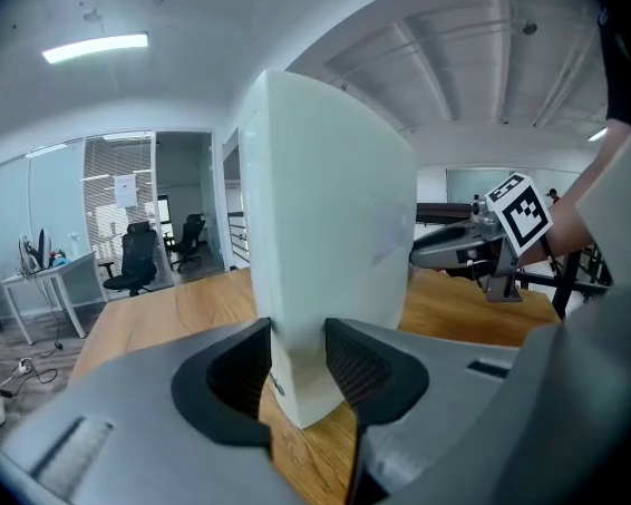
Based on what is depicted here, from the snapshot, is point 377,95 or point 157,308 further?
point 377,95

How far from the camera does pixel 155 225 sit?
1.711 meters

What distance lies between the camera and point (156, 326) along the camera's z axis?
0.938ft

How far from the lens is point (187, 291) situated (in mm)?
452

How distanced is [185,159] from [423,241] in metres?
5.656

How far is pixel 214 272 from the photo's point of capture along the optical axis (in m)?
2.599

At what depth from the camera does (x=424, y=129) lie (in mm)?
4376

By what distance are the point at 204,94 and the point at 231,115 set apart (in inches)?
26.27

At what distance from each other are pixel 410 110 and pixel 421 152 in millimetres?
1877

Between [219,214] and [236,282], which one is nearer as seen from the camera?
[236,282]

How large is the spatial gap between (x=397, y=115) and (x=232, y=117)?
4.272 meters

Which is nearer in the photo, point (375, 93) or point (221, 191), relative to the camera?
point (221, 191)

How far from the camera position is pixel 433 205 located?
0.635 meters

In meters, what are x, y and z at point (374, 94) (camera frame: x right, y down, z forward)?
(1.375, -3.442, 2.732)

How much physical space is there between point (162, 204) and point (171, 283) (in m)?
3.346

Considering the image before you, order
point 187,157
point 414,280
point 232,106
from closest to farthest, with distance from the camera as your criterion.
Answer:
point 414,280
point 232,106
point 187,157

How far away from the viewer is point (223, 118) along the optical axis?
1.969 m

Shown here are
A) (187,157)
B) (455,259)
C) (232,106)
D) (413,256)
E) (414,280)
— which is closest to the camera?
(455,259)

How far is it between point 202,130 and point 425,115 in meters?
5.507

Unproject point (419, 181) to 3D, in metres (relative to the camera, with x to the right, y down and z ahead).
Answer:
(3.856, -2.533, 5.366)

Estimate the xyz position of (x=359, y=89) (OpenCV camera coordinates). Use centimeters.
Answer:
(100.0, -335.9, 257.6)

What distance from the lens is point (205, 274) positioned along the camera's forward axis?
2.514m

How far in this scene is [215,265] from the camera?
9.468ft
